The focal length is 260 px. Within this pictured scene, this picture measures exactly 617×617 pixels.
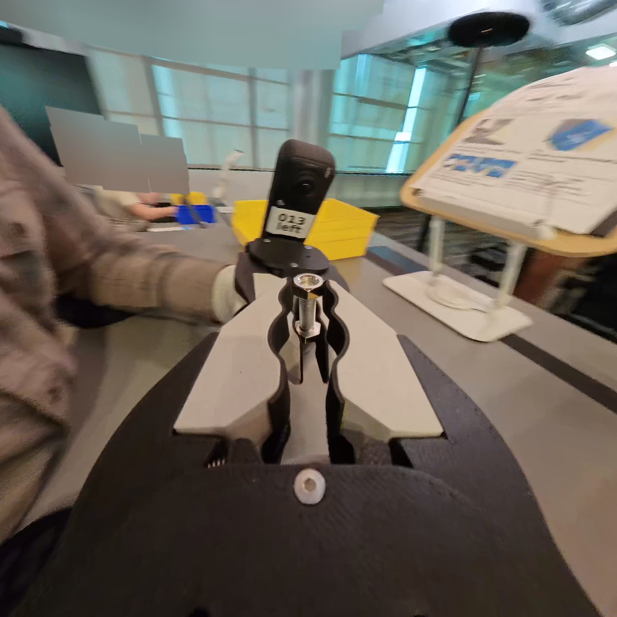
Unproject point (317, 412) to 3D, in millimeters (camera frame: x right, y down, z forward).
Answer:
(10, 110, 275)

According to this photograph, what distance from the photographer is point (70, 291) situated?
346 millimetres

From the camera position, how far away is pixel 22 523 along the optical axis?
18.4 centimetres

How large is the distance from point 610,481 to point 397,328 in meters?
0.26

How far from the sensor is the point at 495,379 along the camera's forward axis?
336 millimetres

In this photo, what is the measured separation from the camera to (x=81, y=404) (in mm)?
264

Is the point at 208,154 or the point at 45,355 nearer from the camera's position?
the point at 45,355

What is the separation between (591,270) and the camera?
1.59m

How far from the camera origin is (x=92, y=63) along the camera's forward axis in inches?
137.26

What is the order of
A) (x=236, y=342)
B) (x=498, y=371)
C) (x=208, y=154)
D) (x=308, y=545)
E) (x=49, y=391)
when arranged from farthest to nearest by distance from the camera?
1. (x=208, y=154)
2. (x=498, y=371)
3. (x=49, y=391)
4. (x=236, y=342)
5. (x=308, y=545)

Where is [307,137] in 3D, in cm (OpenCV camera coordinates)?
(-1.4, -307.8, 466.5)

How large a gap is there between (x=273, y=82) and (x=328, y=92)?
0.98 m

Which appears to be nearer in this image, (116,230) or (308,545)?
(308,545)

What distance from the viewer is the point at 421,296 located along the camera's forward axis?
1.649 ft

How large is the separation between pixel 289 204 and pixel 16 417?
25.3cm

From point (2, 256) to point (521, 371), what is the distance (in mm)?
567

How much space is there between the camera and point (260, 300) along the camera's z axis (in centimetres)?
11.3

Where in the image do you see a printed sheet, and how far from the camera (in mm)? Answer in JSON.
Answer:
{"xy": [521, 174], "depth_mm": 383}
